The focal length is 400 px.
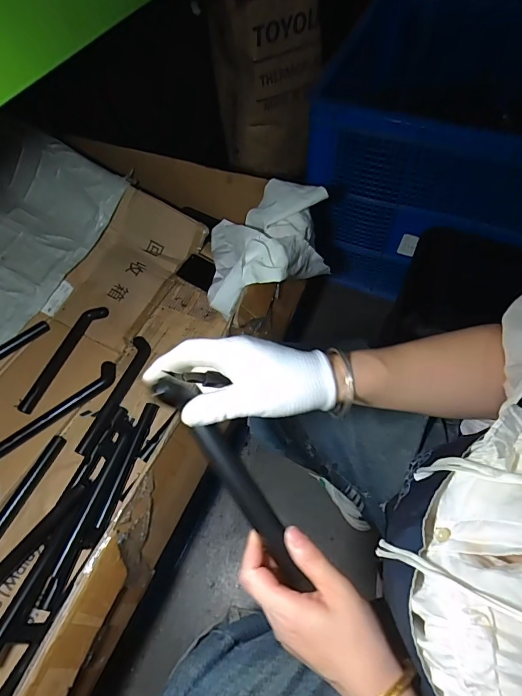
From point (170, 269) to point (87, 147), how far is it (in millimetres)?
329

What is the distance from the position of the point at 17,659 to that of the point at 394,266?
102.0 cm

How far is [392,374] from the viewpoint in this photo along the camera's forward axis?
13.68 inches

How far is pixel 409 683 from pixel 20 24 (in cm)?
137.0

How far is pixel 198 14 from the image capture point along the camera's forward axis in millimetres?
786

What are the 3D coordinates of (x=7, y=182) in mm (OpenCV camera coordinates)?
(-530, -346, 834)

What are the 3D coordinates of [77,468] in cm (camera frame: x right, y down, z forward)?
(-30.7, 20.1, 66.6)

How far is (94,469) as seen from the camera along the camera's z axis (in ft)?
2.175

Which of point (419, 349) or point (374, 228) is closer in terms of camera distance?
point (419, 349)

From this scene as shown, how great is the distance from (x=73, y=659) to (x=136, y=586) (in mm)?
102

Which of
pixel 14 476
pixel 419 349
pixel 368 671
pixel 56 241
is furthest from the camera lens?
pixel 56 241

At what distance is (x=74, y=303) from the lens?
82.0cm

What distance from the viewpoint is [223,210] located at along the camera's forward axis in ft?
2.976

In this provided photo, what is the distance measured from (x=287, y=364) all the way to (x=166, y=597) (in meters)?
0.689

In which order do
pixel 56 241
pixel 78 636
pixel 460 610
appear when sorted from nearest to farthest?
pixel 460 610 < pixel 78 636 < pixel 56 241

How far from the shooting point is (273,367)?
12.41 inches

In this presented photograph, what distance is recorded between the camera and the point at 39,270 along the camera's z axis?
820mm

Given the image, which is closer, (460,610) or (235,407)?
(460,610)

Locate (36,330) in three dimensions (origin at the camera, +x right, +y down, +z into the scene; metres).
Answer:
(-0.443, -0.034, 0.785)

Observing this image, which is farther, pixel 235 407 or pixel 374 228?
pixel 374 228

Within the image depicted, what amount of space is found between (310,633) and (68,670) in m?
0.354

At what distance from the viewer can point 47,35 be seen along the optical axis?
943mm

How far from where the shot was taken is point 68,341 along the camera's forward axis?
770 millimetres
